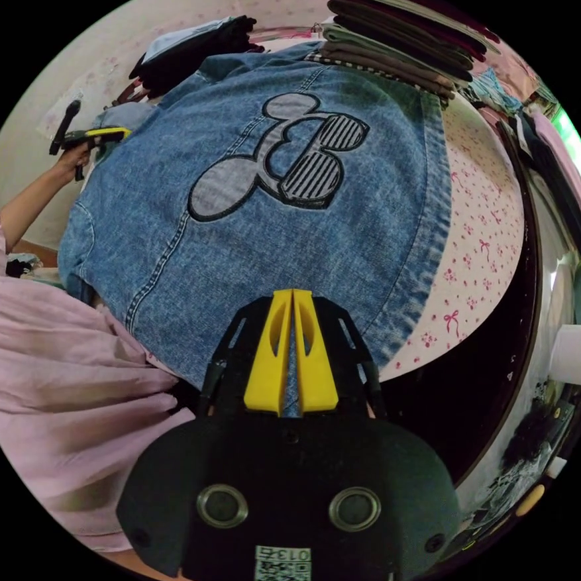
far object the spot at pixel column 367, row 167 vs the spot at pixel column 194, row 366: The spot at pixel column 367, row 167
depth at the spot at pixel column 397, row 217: 18.9cm
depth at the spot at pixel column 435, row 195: 18.1cm
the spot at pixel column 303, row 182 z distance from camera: 20.5cm
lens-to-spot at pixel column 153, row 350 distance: 17.3cm
